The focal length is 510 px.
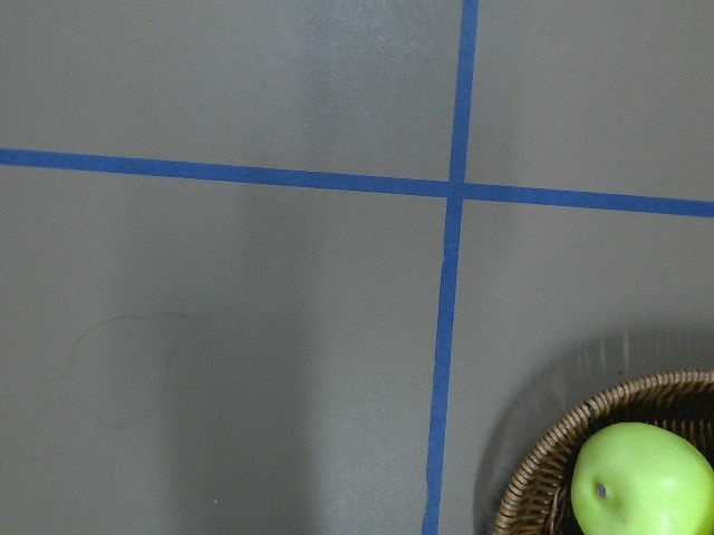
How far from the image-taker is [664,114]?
323 millimetres

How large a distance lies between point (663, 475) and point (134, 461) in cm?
29.8

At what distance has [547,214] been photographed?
0.323 metres

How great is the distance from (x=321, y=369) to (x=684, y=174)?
0.259 meters

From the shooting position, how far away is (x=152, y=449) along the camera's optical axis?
1.049ft

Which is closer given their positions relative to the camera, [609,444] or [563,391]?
[609,444]

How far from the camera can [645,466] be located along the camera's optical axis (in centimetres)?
25.9

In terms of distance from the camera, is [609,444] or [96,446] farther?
[96,446]

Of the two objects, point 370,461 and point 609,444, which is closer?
point 609,444

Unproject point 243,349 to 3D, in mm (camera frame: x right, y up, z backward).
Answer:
(-71, -52, -320)

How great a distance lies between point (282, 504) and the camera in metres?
0.321

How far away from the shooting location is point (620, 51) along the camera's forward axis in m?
0.323

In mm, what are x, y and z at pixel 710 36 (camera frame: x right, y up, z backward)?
(223, 146, -324)

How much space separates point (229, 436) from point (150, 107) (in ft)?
0.691

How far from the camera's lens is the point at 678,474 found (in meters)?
0.252

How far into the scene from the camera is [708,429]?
1.013ft

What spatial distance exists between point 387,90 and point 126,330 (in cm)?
22.1

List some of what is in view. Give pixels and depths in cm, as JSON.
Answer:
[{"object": "green apple", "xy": [640, 479], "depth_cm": 25.8}]
